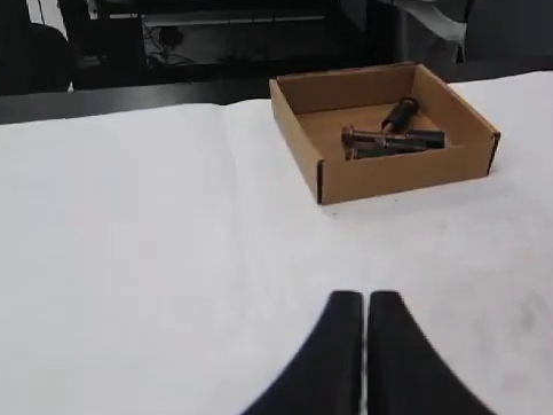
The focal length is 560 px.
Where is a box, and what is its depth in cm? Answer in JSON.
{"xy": [318, 103], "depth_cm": 54.4}
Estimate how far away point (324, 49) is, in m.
2.586
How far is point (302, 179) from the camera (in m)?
0.451
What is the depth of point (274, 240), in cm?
38.6
